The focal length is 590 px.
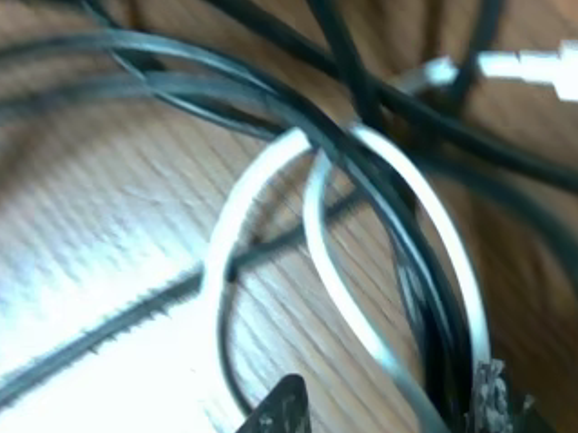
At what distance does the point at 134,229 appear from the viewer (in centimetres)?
14.4

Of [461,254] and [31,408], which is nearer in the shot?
[461,254]

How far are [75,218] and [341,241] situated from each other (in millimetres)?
63

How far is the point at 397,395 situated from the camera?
128 millimetres

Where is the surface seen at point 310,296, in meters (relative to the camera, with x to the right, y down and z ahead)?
(0.005, 0.018, 0.134)

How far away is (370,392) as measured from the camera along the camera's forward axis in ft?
0.426

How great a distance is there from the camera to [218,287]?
137mm

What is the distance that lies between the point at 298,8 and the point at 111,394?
0.099 metres

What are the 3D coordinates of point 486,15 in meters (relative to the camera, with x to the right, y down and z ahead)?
(0.045, -0.046, 0.129)

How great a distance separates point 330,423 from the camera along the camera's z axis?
0.131 m

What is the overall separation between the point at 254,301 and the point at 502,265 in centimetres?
5.7

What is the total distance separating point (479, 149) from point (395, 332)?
0.147 feet

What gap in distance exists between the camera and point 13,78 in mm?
152

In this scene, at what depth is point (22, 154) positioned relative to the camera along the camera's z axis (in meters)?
0.151

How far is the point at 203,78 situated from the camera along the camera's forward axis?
13.9 cm

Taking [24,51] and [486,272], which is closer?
[486,272]

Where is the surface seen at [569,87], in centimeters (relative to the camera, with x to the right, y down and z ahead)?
(6.3, -2.9, 12.4)

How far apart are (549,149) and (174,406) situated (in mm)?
103

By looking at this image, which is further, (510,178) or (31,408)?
(31,408)

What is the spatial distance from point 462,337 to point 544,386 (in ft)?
0.089

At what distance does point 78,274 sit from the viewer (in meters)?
0.146
